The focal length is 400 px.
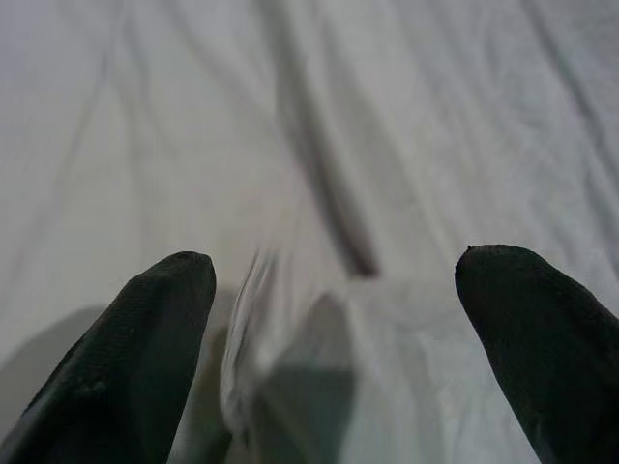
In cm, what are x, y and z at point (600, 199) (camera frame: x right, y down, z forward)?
(26.6, -2.9, 35.8)

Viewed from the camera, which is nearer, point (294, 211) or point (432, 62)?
point (294, 211)

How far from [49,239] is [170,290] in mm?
80

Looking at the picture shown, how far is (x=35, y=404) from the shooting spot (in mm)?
57

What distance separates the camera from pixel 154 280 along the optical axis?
0.079m

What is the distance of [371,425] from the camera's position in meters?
0.157

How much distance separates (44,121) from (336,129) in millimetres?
134

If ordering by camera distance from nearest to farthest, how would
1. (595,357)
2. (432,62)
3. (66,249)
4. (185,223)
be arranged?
(595,357) < (66,249) < (185,223) < (432,62)

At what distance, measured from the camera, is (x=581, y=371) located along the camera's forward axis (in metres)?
0.061

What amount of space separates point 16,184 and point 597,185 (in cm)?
43.7

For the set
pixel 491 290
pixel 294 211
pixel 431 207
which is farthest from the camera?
pixel 431 207

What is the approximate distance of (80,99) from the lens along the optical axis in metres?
0.150

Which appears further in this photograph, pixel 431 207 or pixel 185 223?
pixel 431 207

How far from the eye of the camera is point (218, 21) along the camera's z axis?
197 millimetres

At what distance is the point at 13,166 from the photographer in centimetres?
13.0

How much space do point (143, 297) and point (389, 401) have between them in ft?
0.412

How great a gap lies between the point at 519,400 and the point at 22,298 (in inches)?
5.47

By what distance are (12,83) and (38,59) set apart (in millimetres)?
15

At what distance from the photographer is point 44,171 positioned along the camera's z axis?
135 mm

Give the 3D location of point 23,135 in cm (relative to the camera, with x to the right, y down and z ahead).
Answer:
(-10.2, -3.3, 13.5)

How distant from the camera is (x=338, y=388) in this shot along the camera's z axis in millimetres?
158

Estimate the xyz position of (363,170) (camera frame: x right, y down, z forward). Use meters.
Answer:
(0.027, -0.033, 0.216)

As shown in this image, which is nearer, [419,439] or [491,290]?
[491,290]
